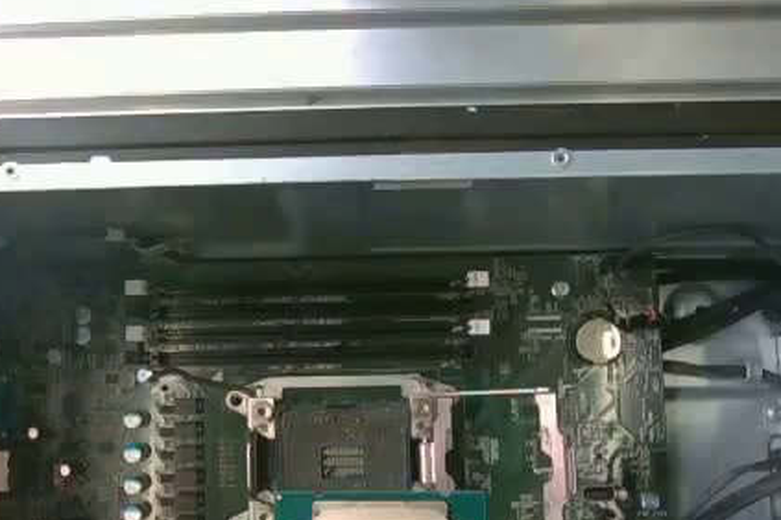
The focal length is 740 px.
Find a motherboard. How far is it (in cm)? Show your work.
Position in the image: (163, 393)
Opposite edges: (9, 463), (662, 468)
Size in pixels = √((662 − 9)² + (468 − 463)²) = 653 px
Physical size ≈ 28.4 cm
Distance from the camera = focal length × physical size / size in pixels = 740 × 28.4 / 653 = 32.2 cm
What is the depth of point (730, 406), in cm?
33.8
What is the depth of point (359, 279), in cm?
33.0
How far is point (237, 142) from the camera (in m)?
0.184
